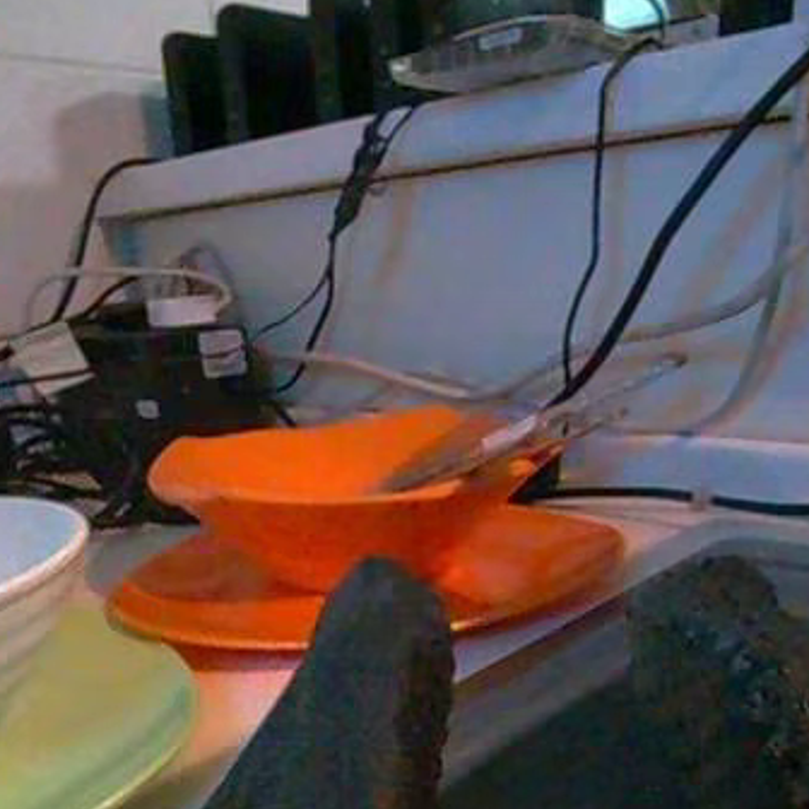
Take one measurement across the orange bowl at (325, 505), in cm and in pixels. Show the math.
Real span ~ 13.5 cm
Edge pixels: (203, 521), (523, 480)
Apparent span = sqrt((523 - 203)**2 + (521 - 480)**2) = 323 px
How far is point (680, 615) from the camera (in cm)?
9.1
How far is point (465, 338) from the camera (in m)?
0.61
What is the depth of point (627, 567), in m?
0.45
